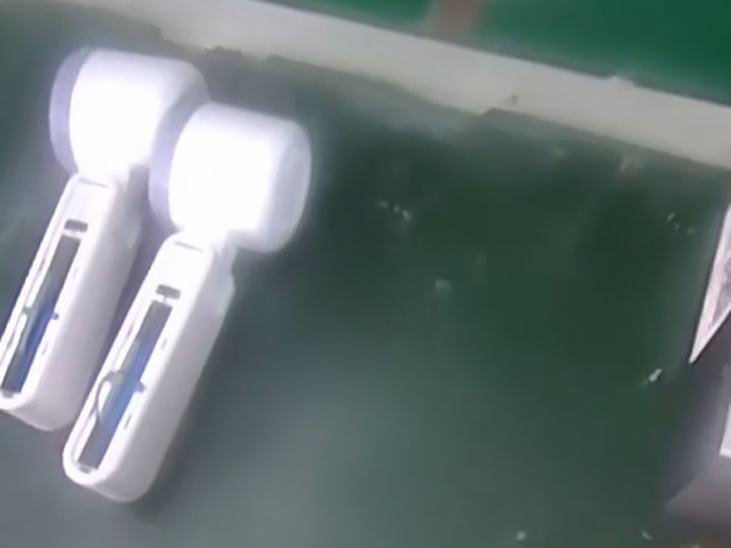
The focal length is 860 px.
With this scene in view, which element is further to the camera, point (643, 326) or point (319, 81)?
point (319, 81)

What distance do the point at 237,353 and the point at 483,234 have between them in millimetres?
122

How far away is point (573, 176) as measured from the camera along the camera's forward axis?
39.2 cm

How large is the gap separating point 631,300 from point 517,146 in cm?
8.9

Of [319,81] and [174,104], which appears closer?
[174,104]

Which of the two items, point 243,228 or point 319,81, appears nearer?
point 243,228

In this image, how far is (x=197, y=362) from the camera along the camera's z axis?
1.132ft

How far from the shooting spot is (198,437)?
348 mm

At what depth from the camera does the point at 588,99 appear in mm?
418

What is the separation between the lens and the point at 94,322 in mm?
347

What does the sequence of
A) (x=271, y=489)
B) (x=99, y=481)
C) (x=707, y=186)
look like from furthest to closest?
(x=707, y=186) > (x=271, y=489) > (x=99, y=481)

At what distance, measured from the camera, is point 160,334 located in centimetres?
32.8

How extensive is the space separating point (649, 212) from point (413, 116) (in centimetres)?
11.9

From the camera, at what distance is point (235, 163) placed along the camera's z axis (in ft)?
1.174

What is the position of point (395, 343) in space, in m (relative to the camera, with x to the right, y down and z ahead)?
(0.013, 0.030, 0.365)

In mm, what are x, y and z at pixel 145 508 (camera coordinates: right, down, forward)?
(-87, 93, 344)

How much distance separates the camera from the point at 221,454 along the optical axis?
346 mm

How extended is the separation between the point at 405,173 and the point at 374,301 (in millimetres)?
65

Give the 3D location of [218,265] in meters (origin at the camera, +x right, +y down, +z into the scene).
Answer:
(-0.060, -0.003, 0.350)

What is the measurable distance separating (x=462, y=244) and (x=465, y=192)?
0.085 feet

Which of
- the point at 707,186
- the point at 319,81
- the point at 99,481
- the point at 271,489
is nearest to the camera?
the point at 99,481

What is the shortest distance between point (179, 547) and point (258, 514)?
3.3 centimetres

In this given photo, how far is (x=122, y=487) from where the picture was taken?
0.322m
